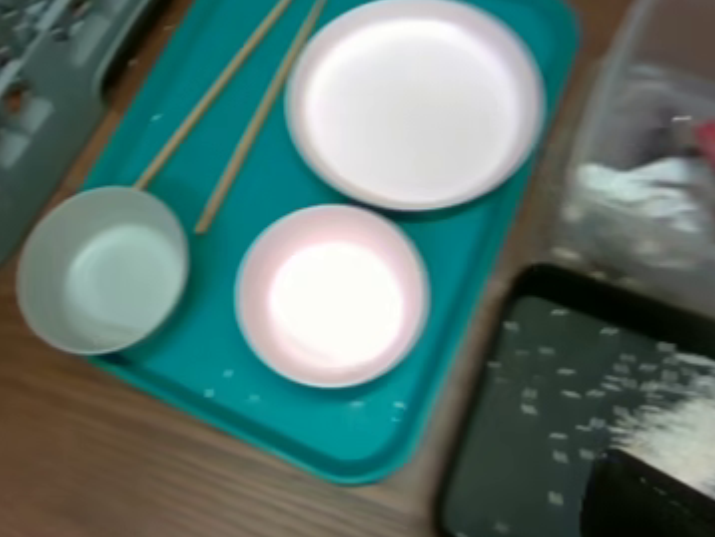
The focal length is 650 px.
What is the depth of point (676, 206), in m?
0.391
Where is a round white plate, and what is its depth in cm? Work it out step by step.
Location: (416, 80)
Edges: (286, 102), (542, 102)
Apparent span = 542 - 286 = 256 px
Physical span ~ 18.9 cm
Distance = focal length * physical span / apparent span = 650 * 18.9 / 256 = 48.0 cm
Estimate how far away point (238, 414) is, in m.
0.441
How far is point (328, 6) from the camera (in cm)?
55.2
